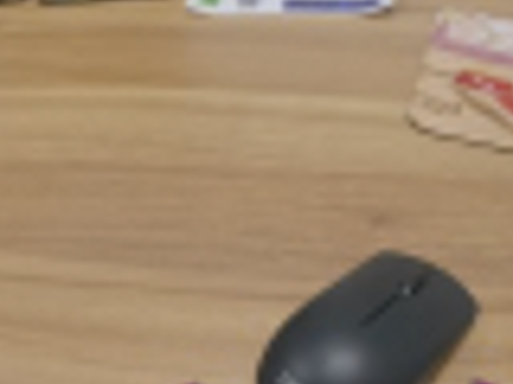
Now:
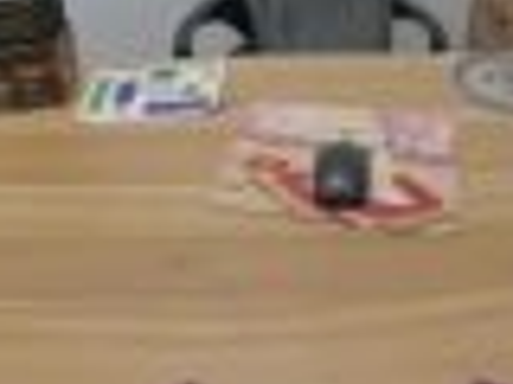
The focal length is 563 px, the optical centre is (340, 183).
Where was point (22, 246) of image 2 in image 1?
[96, 172]
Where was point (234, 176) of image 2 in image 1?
[439, 93]
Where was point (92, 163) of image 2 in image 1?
[214, 62]
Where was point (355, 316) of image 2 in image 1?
out of view
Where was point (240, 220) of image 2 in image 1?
[464, 155]
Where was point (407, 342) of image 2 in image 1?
out of view
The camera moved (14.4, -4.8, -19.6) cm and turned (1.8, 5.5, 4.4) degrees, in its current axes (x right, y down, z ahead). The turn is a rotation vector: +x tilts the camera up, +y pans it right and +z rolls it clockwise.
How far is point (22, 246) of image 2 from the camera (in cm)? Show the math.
Same point in image 1: (96, 172)
Lens distortion: too large to triangulate
Estimated depth ≈ 50.3 cm
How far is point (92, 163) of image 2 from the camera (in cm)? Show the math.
Same point in image 1: (214, 62)
Lens distortion: too large to triangulate
Estimated depth ≈ 61.1 cm
